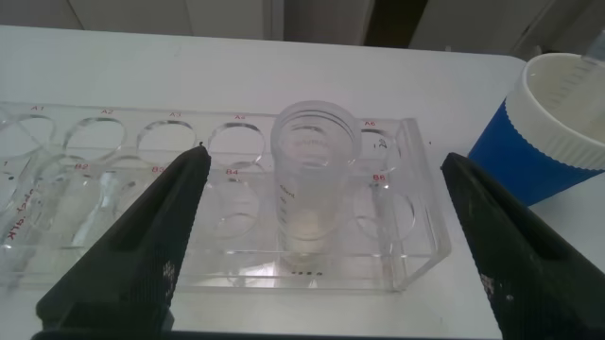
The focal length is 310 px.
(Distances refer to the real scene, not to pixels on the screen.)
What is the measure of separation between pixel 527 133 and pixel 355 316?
5.75 inches

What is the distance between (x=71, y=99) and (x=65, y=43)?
0.075m

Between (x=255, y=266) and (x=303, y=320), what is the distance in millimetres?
42

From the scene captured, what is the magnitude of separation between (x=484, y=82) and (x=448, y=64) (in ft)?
0.129

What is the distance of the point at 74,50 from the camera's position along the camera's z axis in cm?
28.0

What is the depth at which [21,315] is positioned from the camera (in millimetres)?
168

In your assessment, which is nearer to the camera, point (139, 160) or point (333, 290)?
point (139, 160)

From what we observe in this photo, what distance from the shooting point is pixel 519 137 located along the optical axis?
0.182 m

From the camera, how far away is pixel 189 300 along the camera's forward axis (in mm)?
178

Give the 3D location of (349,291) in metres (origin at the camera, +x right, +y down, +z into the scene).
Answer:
(0.030, 0.073, 0.189)

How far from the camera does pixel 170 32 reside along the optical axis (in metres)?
1.084

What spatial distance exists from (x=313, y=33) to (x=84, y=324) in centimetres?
107.2

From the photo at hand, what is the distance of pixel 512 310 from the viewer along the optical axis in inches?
3.18

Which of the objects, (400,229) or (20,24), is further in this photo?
(20,24)

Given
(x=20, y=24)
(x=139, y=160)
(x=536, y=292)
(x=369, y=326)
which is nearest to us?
(x=536, y=292)

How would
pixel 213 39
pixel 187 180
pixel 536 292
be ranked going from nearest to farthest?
pixel 536 292 → pixel 187 180 → pixel 213 39

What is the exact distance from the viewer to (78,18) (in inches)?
41.51

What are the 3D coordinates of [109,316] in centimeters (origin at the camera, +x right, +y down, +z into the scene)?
(-3.9, 2.9, 6.2)

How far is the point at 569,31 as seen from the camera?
4.464ft

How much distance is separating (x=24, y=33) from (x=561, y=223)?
48.8 centimetres

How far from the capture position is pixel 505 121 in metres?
0.192

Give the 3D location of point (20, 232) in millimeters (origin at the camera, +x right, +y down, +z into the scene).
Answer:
(-159, 34, 173)

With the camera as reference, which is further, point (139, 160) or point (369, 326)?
point (369, 326)
